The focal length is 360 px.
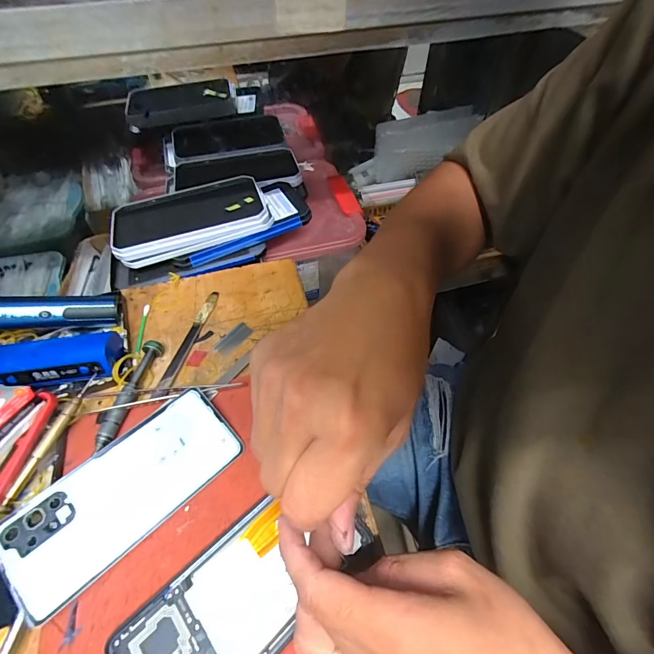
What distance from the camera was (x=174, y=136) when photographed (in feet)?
1.781

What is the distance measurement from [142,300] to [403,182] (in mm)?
449

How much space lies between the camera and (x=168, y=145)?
56.6cm

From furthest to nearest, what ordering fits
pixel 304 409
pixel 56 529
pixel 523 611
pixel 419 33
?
1. pixel 419 33
2. pixel 56 529
3. pixel 523 611
4. pixel 304 409

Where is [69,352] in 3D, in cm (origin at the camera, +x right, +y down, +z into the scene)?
(-21.3, 2.1, 29.6)

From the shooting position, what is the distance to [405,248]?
0.230 m

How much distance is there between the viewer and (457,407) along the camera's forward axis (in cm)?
39.5

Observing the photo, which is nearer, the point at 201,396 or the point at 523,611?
the point at 523,611

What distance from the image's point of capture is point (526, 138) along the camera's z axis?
27.6cm

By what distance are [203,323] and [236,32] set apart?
0.234m

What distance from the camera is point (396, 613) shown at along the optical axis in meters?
0.160

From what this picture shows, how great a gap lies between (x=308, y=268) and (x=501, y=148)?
0.892ft

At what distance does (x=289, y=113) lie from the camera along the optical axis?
0.674 m

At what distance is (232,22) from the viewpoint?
0.773ft

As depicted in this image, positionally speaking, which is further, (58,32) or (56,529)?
(56,529)

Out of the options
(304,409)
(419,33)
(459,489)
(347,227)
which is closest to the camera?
(304,409)

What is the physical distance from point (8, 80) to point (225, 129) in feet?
1.217

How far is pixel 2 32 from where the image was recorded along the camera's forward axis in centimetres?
20.9

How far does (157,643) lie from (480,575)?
0.188m

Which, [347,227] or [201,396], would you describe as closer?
[201,396]

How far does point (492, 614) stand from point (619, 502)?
154mm

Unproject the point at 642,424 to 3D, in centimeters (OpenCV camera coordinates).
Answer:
(19.8, 6.1, 22.4)

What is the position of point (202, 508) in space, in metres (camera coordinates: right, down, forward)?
(-0.089, 0.131, 0.257)
